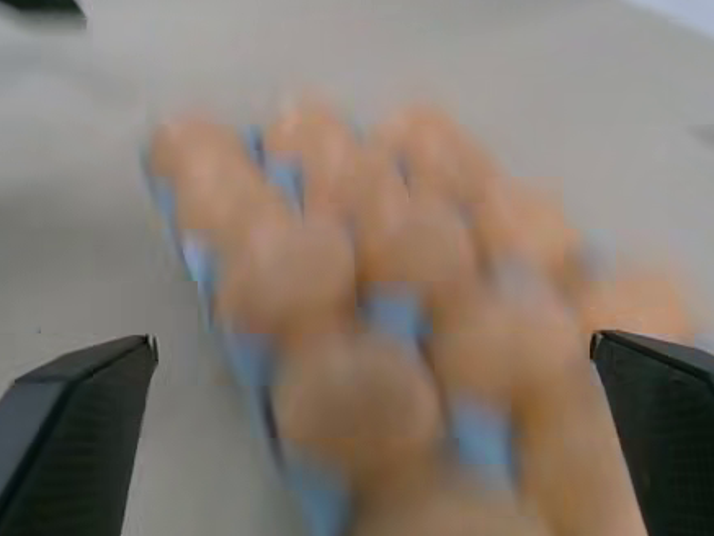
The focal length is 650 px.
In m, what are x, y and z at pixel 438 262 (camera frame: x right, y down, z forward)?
(0.025, -0.002, 0.203)

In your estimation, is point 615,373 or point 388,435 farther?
point 388,435

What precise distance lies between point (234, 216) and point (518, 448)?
0.118 m

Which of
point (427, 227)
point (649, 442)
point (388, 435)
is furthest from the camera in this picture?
point (427, 227)

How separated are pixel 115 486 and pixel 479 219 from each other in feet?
0.572

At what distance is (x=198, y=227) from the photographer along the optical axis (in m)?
0.221

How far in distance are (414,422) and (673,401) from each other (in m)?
0.083

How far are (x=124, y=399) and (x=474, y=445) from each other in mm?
96

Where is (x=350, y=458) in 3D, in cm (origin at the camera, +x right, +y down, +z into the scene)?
(-0.2, 4.5, 15.0)

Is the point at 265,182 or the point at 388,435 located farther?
the point at 265,182

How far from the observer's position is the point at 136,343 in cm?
9.7

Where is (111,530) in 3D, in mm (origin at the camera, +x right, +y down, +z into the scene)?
(-31, 33, 79)

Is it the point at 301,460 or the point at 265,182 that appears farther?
the point at 265,182

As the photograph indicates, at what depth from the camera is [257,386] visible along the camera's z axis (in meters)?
0.179

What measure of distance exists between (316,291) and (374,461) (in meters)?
0.056

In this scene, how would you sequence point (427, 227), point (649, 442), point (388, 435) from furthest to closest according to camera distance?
point (427, 227) → point (388, 435) → point (649, 442)

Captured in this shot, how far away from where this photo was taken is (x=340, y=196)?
0.776 feet

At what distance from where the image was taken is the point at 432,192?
241mm

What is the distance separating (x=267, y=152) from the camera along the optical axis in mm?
274

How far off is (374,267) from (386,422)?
6.2cm

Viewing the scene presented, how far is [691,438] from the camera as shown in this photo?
0.074 metres

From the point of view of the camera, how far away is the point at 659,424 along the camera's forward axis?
0.082 meters

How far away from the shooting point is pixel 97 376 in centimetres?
7.8
